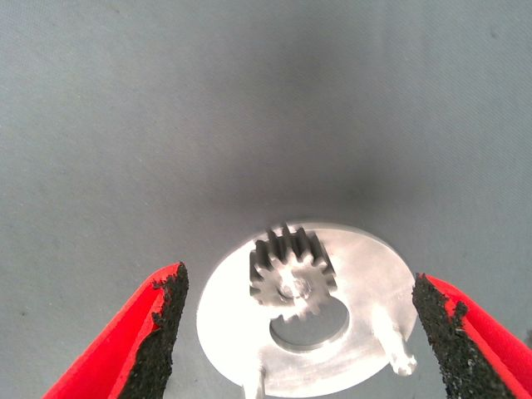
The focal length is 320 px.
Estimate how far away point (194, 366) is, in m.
0.214
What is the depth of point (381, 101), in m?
0.152
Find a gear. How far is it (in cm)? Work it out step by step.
Location: (291, 268)
Endpoints: (293, 233), (293, 317)
Apparent span = 317 - 233 = 84 px
Physical span ~ 4.0 cm
Distance from the camera = focal length * physical span / apparent span = 320 * 4.0 / 84 = 15.2 cm
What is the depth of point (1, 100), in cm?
13.7
